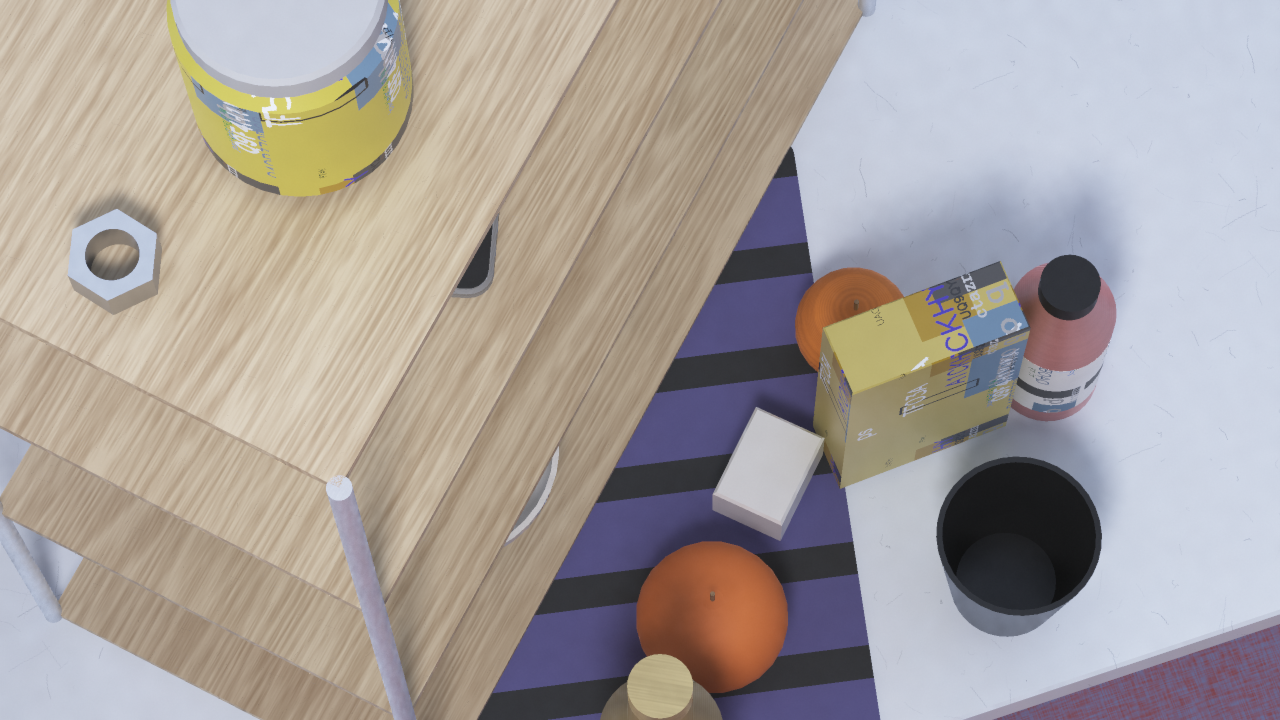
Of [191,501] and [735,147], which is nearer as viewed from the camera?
[191,501]

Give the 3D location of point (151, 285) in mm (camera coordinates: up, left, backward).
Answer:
(28, 185, -1508)

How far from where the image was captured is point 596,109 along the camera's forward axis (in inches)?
68.63

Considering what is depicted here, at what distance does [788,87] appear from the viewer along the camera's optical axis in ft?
7.05

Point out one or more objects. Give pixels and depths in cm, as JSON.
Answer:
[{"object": "block", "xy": [768, 473], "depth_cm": 205.2}, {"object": "cup", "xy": [1016, 543], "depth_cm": 206.9}]

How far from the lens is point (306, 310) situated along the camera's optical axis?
1.52 metres

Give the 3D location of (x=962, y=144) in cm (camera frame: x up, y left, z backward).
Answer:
(11.6, -17.3, -214.5)

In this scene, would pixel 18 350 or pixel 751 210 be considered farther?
pixel 751 210

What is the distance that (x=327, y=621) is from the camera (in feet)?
6.12

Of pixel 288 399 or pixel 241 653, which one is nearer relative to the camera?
pixel 288 399

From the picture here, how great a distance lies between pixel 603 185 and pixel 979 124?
18.26 inches

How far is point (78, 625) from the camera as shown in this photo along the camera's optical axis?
6.767 ft

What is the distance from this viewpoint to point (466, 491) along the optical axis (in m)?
1.88

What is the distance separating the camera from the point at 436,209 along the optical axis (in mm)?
1529

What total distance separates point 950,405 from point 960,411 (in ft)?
0.06

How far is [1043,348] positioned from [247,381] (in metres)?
0.60

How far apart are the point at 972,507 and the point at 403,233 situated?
57.8cm

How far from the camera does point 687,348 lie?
2108mm
